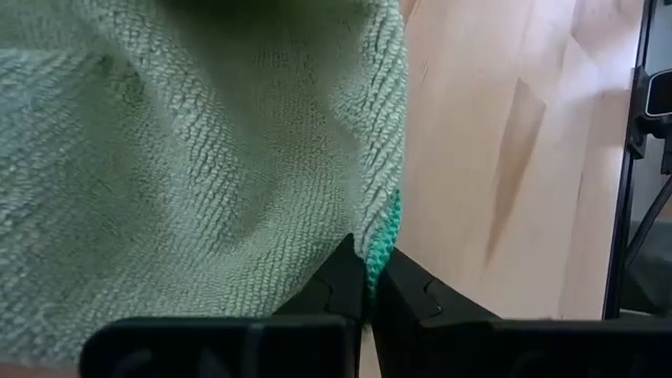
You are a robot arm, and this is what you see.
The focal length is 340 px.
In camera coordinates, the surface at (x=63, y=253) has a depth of 4 inches.
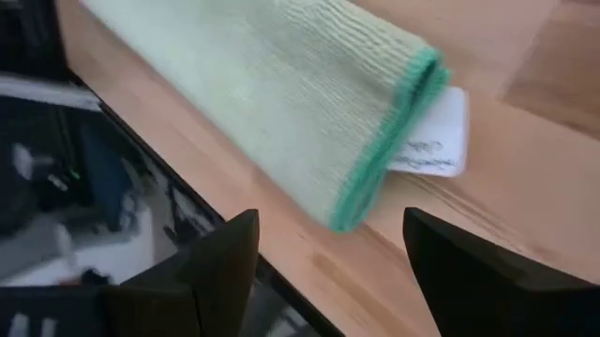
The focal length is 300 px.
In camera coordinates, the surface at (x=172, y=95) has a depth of 11 inches.
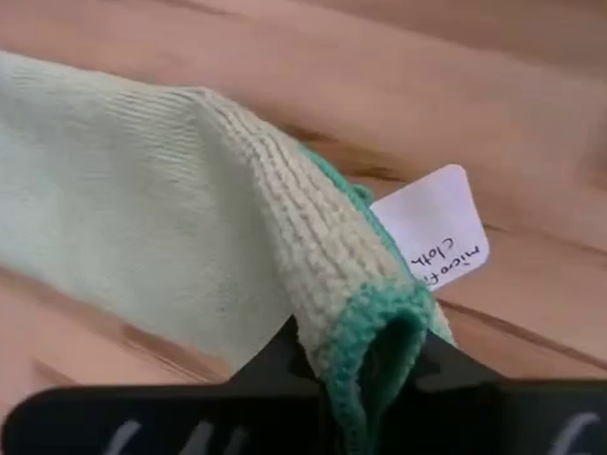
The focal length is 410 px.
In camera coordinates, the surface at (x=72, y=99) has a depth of 7 inches.
